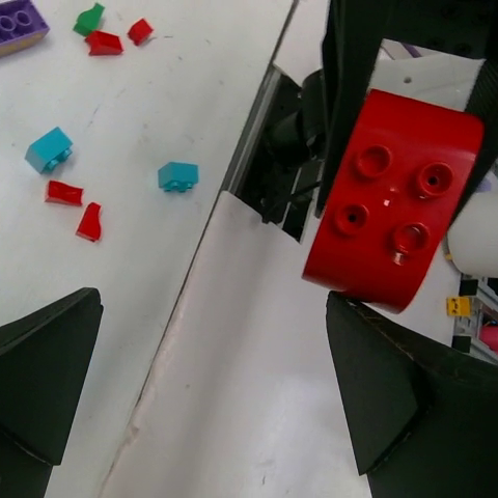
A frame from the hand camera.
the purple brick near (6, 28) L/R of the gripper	Left.
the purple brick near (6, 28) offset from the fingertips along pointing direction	29.6 centimetres.
